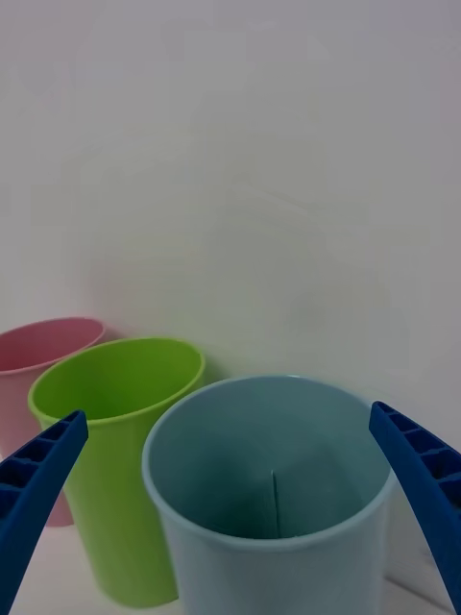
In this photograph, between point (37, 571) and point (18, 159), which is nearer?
point (37, 571)

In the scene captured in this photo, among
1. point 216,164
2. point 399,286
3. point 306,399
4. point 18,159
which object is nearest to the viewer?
point 399,286

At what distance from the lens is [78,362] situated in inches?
16.15

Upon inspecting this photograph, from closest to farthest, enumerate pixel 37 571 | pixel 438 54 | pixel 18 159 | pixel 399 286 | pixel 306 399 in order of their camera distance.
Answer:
1. pixel 438 54
2. pixel 399 286
3. pixel 306 399
4. pixel 37 571
5. pixel 18 159

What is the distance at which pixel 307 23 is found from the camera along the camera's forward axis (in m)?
0.268

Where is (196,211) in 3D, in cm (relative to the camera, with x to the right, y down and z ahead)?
(-3.0, -9.8, 37.8)

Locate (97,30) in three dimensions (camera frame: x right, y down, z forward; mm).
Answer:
(-133, -289, 385)

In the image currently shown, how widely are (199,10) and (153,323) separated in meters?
0.321

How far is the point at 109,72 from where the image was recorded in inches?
15.40

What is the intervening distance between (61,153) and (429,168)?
0.429 meters

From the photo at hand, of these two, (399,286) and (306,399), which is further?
(306,399)

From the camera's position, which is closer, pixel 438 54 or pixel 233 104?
pixel 438 54

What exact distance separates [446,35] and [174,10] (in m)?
0.226

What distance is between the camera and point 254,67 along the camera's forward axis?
0.299m

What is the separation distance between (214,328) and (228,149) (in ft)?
0.592

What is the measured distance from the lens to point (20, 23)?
17.87 inches

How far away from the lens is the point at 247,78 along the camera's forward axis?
305mm

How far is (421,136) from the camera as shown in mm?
247

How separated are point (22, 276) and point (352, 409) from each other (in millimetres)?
600

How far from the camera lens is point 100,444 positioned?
298 millimetres

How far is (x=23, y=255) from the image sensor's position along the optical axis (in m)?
0.630

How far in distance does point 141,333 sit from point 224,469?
0.223 m

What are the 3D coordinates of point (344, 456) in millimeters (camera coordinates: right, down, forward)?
(93, 116, 298)
